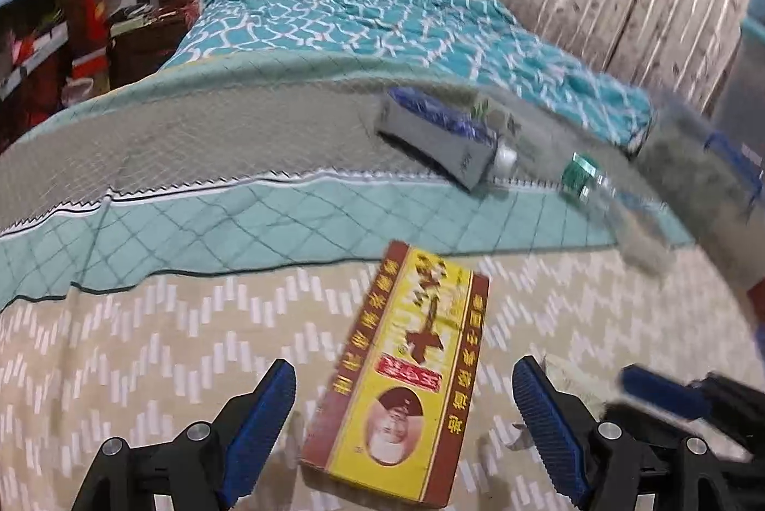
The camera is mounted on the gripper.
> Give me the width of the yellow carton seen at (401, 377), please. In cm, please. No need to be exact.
6cm
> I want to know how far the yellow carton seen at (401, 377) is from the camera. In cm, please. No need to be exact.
14cm
